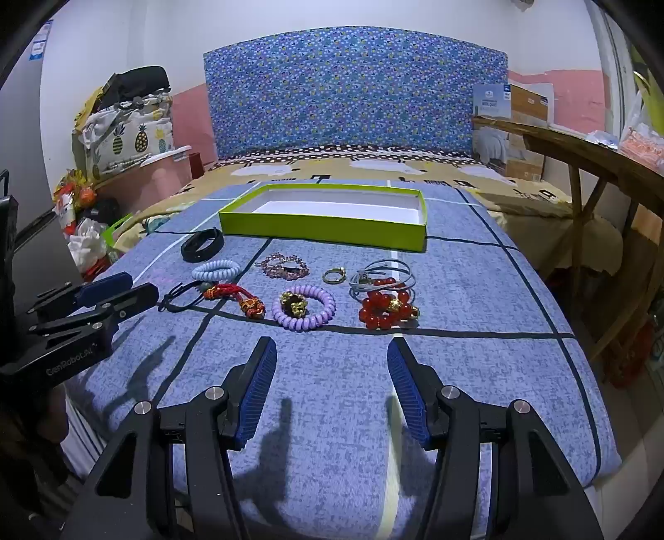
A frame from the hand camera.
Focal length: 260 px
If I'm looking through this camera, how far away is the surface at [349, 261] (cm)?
27.3 cm
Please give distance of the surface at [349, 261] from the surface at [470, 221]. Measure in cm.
23.0 cm
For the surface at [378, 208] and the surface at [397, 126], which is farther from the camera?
the surface at [397, 126]
